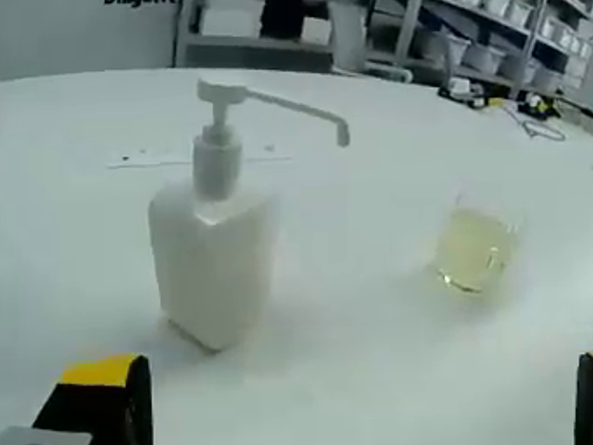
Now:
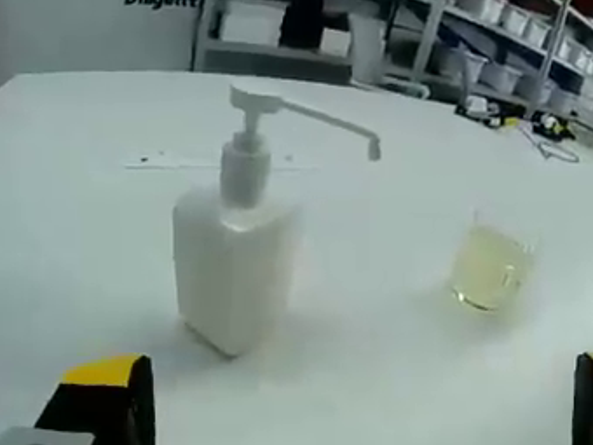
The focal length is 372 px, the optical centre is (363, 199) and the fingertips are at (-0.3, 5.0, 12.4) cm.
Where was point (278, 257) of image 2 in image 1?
[257, 248]
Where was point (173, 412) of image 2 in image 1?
[167, 410]
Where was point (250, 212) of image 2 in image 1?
[223, 204]
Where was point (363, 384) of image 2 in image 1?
[349, 373]
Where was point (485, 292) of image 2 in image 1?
[470, 274]
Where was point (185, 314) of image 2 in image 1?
[168, 311]
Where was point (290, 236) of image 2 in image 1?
[267, 226]
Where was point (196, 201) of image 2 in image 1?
[170, 196]
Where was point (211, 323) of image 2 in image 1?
[193, 318]
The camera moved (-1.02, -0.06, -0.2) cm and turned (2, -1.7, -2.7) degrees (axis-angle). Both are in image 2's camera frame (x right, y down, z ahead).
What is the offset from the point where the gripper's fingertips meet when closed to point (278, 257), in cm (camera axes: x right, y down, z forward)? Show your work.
In image 1: (257, 248)
Lens distortion: too large to triangulate
Estimated depth ≈ 24.1 cm
Right of the camera ≈ -5.7 cm
Down from the camera ≈ 3.9 cm
Offset = (right, down, depth) - fingertips = (-5.7, 3.9, 24.1) - (-0.3, 5.0, 12.4) = (-5.4, -1.1, 11.7) cm
Would the fingertips close on that exact spot? no
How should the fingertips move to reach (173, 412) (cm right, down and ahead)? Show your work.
In image 1: (167, 410)
Lens distortion: too large to triangulate
Estimated depth ≈ 19.6 cm
Right of the camera ≈ -12.8 cm
Down from the camera ≈ 14.4 cm
Offset = (right, down, depth) - fingertips = (-12.8, 14.4, 19.6) - (-0.3, 5.0, 12.4) = (-12.5, 9.4, 7.2) cm
Would the fingertips close on that exact spot? no
